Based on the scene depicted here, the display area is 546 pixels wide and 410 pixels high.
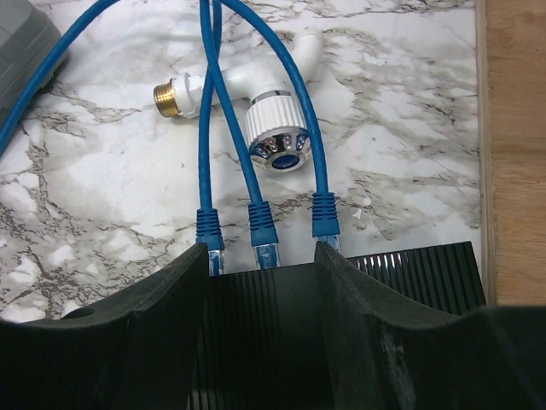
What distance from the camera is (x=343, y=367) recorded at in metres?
0.085

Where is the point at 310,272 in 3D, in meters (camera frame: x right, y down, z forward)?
(0.015, 0.029, 0.149)

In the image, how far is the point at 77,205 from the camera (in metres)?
0.211

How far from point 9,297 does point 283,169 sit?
17.9 cm

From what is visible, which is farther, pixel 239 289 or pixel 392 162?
pixel 392 162

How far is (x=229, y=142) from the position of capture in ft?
0.699

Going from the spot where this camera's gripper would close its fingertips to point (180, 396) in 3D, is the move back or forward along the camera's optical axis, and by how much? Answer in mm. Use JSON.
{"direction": "back", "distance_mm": 49}

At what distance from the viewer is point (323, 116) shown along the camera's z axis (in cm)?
21.1

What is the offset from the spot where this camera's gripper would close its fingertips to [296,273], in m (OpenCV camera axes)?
(0.015, 0.010, 0.000)

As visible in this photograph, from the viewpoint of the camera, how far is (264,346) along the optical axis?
14.2cm

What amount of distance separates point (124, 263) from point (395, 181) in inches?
6.49

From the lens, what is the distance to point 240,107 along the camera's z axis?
21.9cm

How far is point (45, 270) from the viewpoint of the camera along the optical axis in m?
0.199

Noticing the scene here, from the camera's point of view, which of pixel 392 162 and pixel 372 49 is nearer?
pixel 392 162

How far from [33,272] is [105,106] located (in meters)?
0.118

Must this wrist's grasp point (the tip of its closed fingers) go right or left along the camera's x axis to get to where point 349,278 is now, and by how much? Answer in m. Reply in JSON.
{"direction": "right", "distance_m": 0.028}

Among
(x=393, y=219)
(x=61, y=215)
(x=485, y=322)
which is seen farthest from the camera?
(x=61, y=215)

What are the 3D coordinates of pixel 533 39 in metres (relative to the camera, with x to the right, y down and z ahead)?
(0.155, -0.100, 0.199)

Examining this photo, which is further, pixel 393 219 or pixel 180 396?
pixel 393 219

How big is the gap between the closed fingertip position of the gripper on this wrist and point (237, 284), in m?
0.018

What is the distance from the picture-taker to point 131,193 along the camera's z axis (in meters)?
0.209

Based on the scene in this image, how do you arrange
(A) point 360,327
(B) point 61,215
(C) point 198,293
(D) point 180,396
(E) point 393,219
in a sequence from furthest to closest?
(B) point 61,215 > (E) point 393,219 > (C) point 198,293 > (D) point 180,396 > (A) point 360,327

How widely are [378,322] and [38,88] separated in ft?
0.934

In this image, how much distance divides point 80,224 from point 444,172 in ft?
0.726

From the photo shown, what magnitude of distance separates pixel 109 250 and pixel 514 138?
239 millimetres

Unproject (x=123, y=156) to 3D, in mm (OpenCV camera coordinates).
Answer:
(-100, -33, 218)

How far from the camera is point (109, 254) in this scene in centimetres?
19.9
